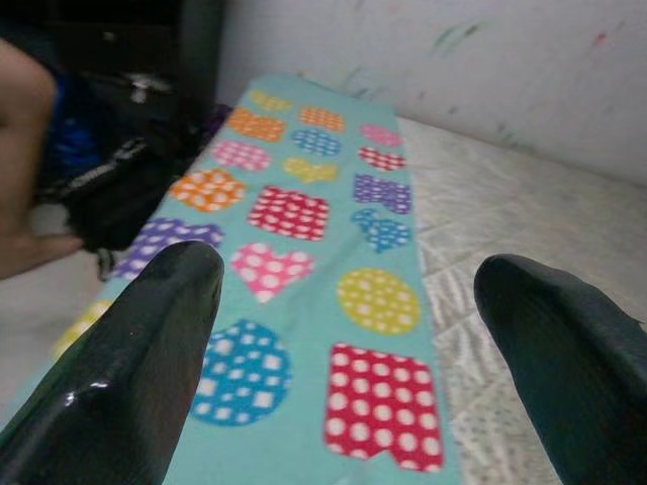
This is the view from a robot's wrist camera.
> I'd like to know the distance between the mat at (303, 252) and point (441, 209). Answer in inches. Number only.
15.6
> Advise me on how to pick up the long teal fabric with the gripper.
Pinch a free edge or corner and lift it slowly so the fabric doesn't bunch up or drag.
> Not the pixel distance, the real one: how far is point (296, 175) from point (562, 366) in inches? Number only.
31.5
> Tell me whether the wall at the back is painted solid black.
No, the wall is pale, with some coloured marks on it.
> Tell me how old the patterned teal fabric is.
I can't tell the fabric's age from a photo.
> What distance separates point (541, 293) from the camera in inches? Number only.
3.1
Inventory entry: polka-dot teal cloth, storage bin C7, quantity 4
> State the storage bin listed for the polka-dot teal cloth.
Bin C7
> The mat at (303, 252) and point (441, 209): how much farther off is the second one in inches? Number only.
10.1
